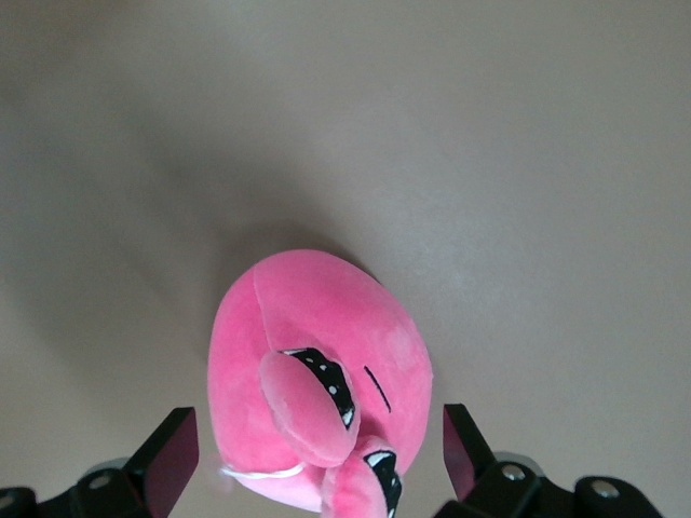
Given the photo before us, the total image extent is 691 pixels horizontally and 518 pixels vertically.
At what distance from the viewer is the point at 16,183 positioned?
1.183ft

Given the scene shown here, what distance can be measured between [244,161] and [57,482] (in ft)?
1.16

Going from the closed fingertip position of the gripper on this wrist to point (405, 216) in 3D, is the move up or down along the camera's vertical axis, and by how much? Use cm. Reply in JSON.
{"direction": "up", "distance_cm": 9.7}

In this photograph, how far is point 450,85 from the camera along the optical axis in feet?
1.11

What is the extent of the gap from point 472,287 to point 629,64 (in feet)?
0.72

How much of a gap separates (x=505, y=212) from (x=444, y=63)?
0.433ft

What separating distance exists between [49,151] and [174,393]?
0.24 m

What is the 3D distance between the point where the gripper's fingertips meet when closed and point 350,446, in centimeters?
4.3

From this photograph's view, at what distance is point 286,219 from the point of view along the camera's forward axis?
357 mm

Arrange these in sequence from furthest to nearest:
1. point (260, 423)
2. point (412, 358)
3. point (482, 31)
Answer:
1. point (482, 31)
2. point (412, 358)
3. point (260, 423)

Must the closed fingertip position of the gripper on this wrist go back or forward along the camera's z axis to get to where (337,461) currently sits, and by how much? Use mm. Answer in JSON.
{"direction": "forward", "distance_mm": 26}

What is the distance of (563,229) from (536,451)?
201 millimetres

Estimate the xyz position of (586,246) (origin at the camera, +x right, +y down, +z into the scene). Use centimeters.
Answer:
(20.2, -1.2, 35.1)

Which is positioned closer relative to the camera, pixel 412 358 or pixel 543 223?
pixel 412 358

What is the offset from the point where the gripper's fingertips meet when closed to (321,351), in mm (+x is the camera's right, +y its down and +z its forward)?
(-4, -11, 63)

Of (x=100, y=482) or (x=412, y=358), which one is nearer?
(x=100, y=482)

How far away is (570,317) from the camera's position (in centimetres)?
35.9

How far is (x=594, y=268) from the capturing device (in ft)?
1.16

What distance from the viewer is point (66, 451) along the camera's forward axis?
38.9 cm

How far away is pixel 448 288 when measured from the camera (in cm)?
35.9

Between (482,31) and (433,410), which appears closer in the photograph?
(482,31)

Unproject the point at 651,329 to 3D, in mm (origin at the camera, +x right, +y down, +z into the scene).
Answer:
(263, 60, 358)

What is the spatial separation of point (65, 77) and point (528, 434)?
507mm

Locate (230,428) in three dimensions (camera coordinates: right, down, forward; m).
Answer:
(-0.067, 0.097, 0.238)

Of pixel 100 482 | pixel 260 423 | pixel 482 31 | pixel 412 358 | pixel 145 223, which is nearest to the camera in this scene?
pixel 100 482

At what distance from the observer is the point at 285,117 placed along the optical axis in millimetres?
347

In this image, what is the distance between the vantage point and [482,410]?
1.220 ft
